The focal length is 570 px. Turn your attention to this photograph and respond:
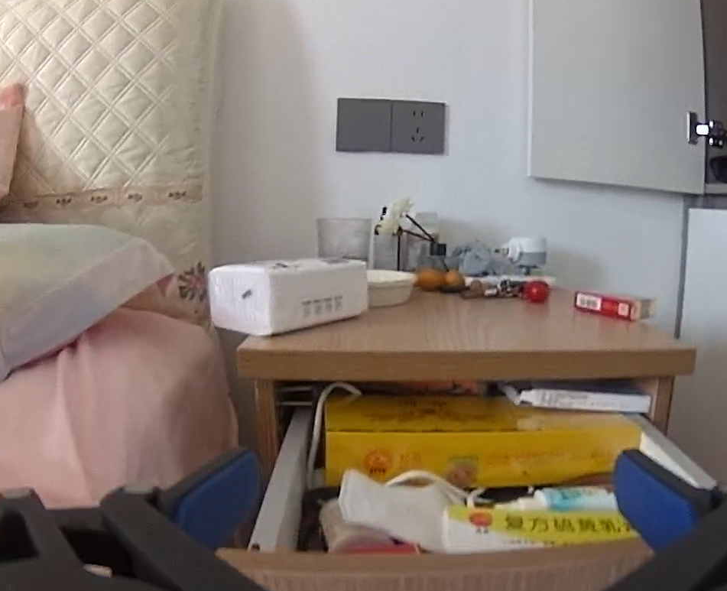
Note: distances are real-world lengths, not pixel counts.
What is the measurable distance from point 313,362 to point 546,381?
0.711 ft

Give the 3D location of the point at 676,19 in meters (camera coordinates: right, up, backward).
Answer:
(0.563, 0.531, -0.848)

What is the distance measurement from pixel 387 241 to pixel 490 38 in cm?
39.2

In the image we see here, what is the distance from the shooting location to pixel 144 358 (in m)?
0.531

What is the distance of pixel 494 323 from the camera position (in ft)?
1.840

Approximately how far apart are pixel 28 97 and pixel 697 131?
1121 mm

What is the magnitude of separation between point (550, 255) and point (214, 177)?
576 mm

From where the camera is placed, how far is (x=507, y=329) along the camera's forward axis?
53.8 cm

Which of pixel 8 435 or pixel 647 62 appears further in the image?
pixel 647 62

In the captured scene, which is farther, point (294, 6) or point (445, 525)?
point (294, 6)

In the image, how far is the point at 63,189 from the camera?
70.8 centimetres

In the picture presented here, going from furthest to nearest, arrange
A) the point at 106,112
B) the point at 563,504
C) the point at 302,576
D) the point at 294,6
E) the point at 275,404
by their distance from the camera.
1. the point at 294,6
2. the point at 106,112
3. the point at 275,404
4. the point at 563,504
5. the point at 302,576

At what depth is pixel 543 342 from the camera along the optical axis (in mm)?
477

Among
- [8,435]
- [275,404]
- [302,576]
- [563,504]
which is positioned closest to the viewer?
[302,576]

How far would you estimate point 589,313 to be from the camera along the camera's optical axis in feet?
2.016

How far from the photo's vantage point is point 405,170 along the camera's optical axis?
895 mm

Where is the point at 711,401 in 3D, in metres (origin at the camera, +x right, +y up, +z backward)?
(0.611, -0.186, -0.851)

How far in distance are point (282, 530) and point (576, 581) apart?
0.190 m

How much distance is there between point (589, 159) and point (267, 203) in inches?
21.21

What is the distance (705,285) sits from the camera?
2.884 ft

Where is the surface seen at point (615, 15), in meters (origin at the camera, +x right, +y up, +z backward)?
(0.429, 0.509, -0.846)

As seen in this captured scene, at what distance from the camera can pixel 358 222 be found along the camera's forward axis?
789 mm

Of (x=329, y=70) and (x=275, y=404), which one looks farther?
(x=329, y=70)
